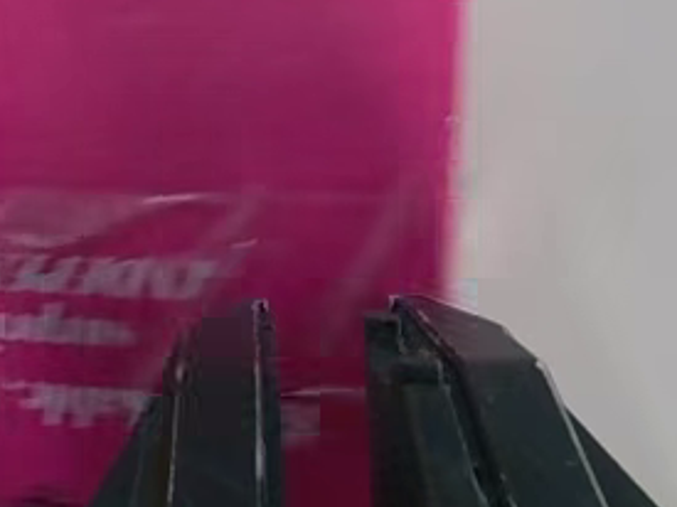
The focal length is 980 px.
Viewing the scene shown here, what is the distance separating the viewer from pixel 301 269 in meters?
0.113

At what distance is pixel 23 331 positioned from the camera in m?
0.114

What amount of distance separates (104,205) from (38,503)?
36mm

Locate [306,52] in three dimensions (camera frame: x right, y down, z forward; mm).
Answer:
(-4, -25, 120)

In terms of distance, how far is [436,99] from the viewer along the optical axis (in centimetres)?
11.7

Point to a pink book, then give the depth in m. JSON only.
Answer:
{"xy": [94, 43], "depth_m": 0.123}

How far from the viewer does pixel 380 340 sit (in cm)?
8.8

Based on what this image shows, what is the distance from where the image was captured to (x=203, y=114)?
12.0 cm

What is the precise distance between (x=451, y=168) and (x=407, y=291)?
1.6 cm

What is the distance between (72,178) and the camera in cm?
11.9

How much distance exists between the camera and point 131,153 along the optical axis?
11.9 cm

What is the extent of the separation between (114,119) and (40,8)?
2.0cm

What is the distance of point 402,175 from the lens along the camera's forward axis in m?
0.115

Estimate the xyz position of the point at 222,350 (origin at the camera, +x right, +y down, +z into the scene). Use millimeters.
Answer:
(-10, 8, 80)

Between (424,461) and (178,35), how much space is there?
72mm
